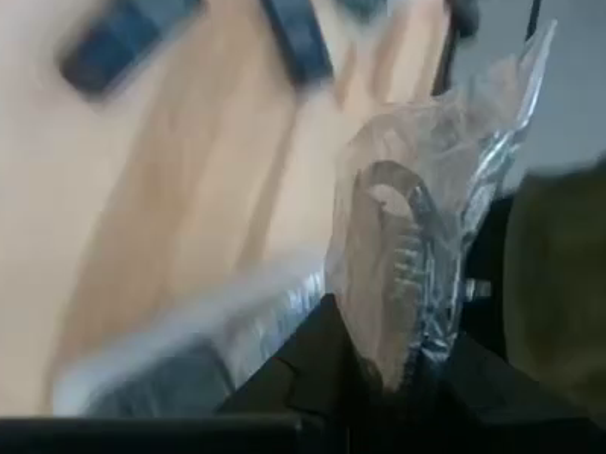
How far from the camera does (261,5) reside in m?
0.34

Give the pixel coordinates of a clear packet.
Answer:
[419,233]

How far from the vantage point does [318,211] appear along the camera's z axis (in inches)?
14.57

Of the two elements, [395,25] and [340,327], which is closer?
[340,327]

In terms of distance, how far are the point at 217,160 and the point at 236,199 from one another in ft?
0.09

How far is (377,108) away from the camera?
1.354 ft

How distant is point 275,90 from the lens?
344 mm

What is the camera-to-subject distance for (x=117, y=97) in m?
0.28

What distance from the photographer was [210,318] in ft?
1.02

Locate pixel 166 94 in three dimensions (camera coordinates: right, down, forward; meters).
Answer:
(-0.080, -0.078, 0.293)

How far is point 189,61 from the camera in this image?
0.30 metres

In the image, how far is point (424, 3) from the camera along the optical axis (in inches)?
17.90

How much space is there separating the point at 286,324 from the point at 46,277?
0.519 feet

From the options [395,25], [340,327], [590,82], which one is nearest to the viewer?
[340,327]

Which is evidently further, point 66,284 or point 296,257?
point 296,257

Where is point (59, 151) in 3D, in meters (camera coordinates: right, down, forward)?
(-0.124, -0.039, 0.256)

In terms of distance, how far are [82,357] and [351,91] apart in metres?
0.27

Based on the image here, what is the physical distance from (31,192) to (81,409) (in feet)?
0.37
